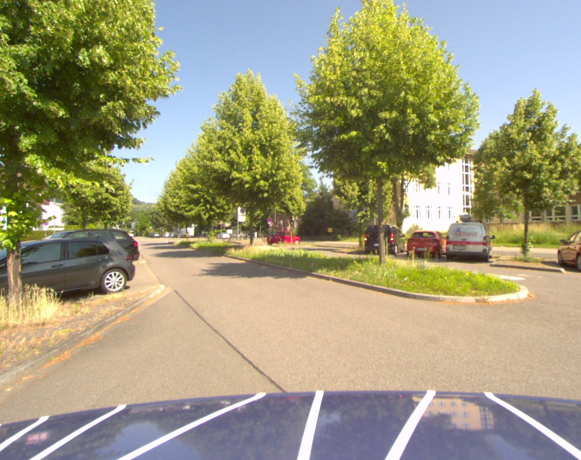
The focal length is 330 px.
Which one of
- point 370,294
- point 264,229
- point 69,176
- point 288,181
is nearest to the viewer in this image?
point 69,176

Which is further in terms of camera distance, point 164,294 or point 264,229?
point 264,229

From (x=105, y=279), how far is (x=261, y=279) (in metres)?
4.24

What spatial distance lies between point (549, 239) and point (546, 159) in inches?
436

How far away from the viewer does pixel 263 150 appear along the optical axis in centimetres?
1772

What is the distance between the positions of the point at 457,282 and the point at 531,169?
7244 millimetres

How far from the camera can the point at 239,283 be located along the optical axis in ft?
33.9

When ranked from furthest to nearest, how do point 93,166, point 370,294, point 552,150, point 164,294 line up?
point 552,150 > point 164,294 > point 370,294 > point 93,166

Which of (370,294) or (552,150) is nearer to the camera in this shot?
(370,294)

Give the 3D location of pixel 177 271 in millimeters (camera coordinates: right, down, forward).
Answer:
(-4575, 1703, 14154)

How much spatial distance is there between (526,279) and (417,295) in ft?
17.4

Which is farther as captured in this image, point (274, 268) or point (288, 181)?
point (288, 181)

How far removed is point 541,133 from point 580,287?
691 cm

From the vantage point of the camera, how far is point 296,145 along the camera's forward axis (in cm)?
895

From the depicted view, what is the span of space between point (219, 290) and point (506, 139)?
1211 cm

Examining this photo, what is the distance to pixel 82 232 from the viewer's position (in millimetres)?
15669

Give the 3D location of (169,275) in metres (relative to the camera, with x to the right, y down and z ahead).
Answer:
(-4.48, 1.70, 12.99)

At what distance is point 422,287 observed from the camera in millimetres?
7088

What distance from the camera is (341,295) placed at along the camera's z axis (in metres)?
7.80

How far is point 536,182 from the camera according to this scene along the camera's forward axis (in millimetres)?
11692

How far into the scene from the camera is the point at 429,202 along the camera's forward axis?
4459 centimetres

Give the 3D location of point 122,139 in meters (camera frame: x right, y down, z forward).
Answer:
(-2.84, -1.54, 5.92)

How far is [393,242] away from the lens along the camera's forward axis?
17.9m
